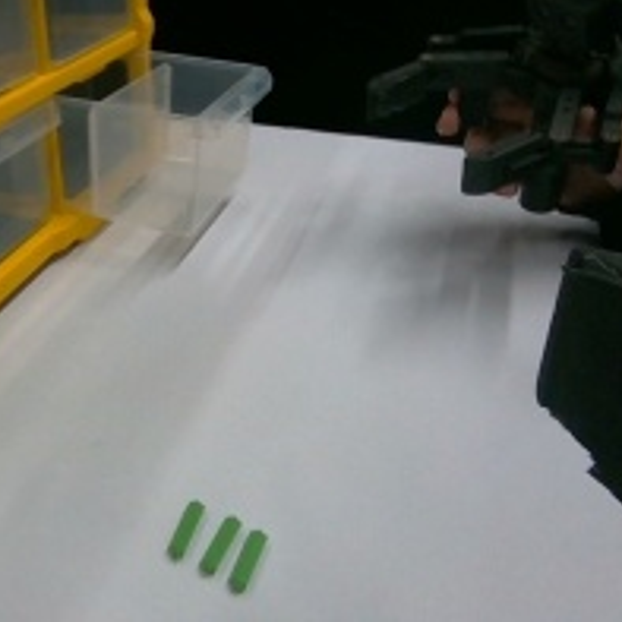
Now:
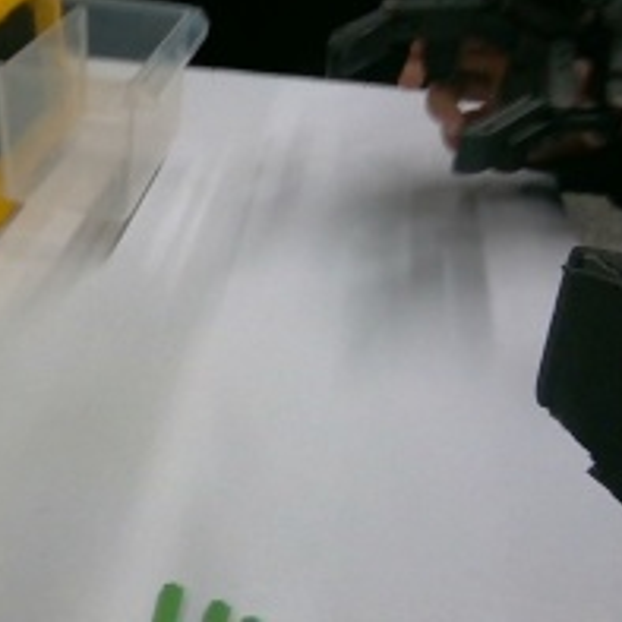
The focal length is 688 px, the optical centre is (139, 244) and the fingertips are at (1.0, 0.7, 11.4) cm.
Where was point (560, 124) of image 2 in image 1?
[559, 155]
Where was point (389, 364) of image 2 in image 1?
[405, 363]
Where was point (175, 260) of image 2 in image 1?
[232, 273]
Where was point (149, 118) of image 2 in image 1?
[214, 148]
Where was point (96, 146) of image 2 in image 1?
[175, 182]
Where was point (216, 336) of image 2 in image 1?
[258, 330]
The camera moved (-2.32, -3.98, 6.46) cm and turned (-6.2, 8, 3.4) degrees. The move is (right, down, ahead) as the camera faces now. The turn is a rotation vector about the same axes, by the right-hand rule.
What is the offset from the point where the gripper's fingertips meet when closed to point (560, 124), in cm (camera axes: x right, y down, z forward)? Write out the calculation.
Match in image 1: (559, 155)
Lens distortion: small
Corrected for the turn = (559, 155) rotated by (6.2, -8, -3.4) degrees = (436, 66)
Shift in x = 436 - 560 = -124 px
Pixels from centre = 436 - 139 = 297 px
Depth = (focal length · move right - pixels from centre · move ahead) / shift = (688 · (-2.32) - 297 · 6.46) / (-124) = (-1596.16 - 1918.62) / (-124) = -3514.78 / (-124) = 28.3 cm
Right of the camera ≈ 17.5 cm
Down from the camera ≈ -5.0 cm
From the fingertips = (right, down, depth) - fingertips = (17.5, -5.0, 28.3) - (1.0, 0.7, 11.4) = (16.5, -5.7, 16.9) cm
Between the fingers? no
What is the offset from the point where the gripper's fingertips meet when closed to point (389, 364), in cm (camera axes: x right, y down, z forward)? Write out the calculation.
Match in image 1: (405, 363)
Lens distortion: small
Corrected for the turn = (405, 363) rotated by (6.2, -8, -3.4) degrees = (301, 272)
Shift in y = 272 - 364 = -92 px
Pixels from centre = 272 - 244 = 28 px
Depth = (focal length · move down - pixels from centre · move ahead) / shift = (688 · (-3.98) - 28 · 6.46) / (-92) = (-2738.24 - 180.88) / (-92) = -2919.12 / (-92) = 31.7 cm
Right of the camera = (x - centre x) · depth / focal length = (389 - 139) · 31.7 / 688 = 11.5 cm
Down from the camera = (y - centre y) · depth / focal length = (364 - 244) · 31.7 / 688 = 5.5 cm
From the fingertips = (right, down, depth) - fingertips = (11.5, 5.5, 31.7) - (1.0, 0.7, 11.4) = (10.5, 4.8, 20.3) cm
Between the fingers? no
